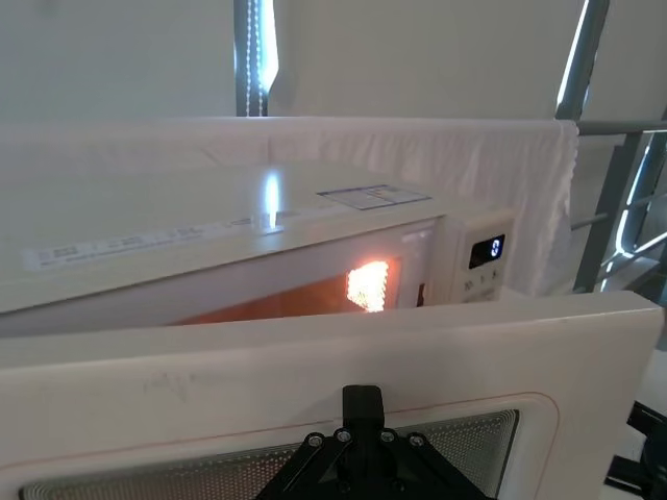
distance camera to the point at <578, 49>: 153 centimeters.
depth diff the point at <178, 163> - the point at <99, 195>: 16 centimeters.
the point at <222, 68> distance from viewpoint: 75 centimeters.
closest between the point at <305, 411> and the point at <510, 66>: The point at <305, 411>.
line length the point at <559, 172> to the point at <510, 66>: 41 centimeters.
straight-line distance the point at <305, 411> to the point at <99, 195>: 29 centimeters.
